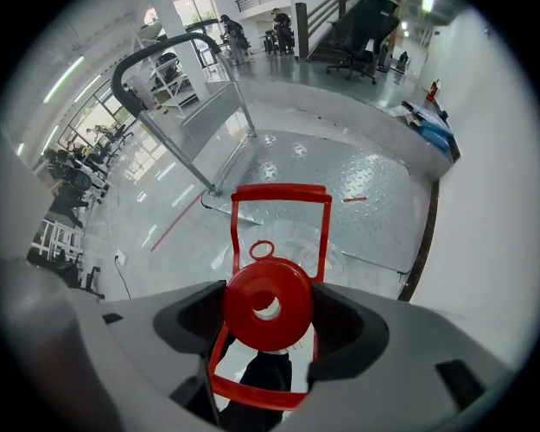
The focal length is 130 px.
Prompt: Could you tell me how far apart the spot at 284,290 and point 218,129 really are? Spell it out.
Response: six hundred seventy-six millimetres

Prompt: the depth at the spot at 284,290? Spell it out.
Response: seventy-four millimetres

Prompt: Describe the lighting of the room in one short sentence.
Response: The room is brightly lit by ceiling lights and daylight from windows.

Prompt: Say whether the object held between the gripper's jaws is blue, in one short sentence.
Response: No, the held object is red.

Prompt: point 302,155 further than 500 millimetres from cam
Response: yes

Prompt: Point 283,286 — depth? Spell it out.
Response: seventy-five millimetres

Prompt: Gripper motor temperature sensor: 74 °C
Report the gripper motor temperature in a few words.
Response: 74 °C

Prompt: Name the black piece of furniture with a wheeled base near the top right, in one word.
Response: Chair

